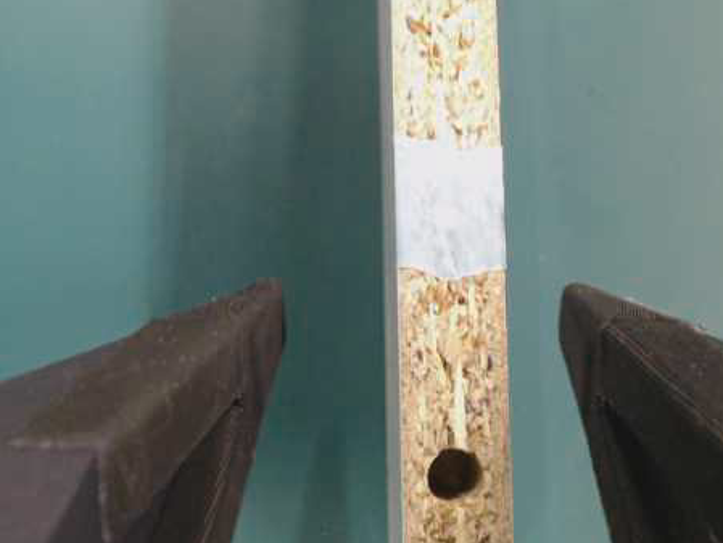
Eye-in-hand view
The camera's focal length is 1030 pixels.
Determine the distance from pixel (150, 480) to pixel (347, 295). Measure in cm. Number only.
10.2

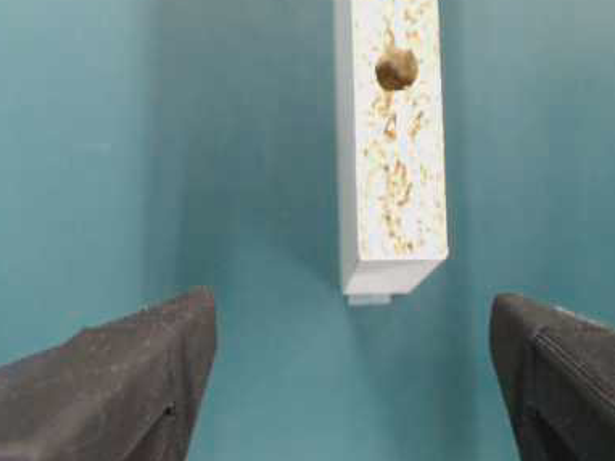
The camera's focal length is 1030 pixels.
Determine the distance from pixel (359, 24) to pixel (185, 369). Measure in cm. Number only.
7.6

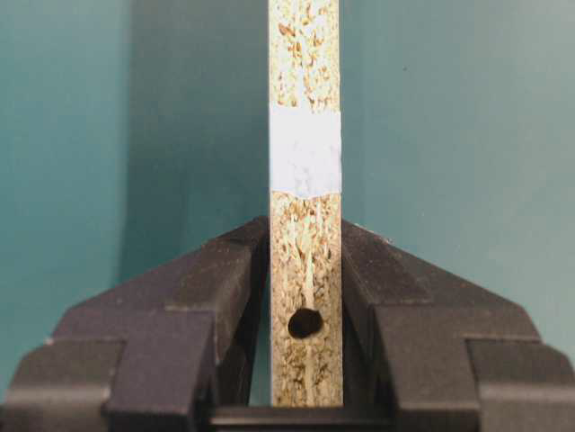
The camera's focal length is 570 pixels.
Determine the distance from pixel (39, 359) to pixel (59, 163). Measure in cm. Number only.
10.9

